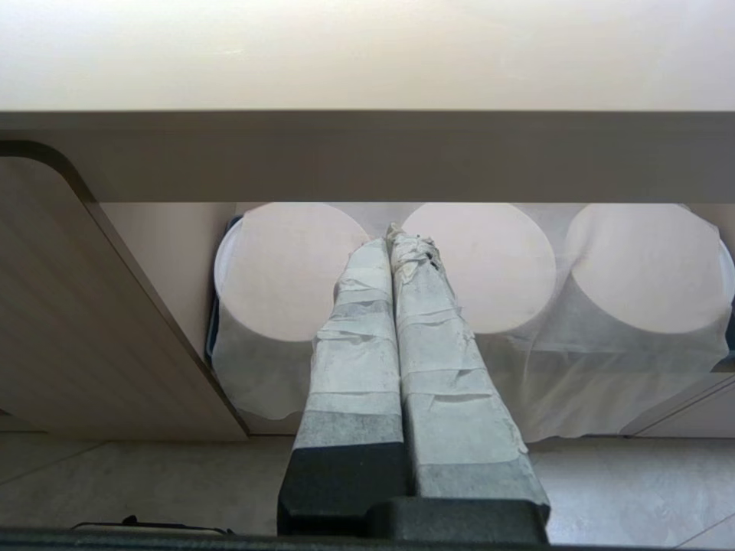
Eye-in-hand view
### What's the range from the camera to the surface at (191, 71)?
12in, roughly.

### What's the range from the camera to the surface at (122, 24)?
13in, roughly.

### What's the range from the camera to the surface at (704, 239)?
30in, roughly.

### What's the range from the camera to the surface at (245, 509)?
39in, roughly.

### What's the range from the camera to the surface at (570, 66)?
13in, roughly.

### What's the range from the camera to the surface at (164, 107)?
12in, roughly.

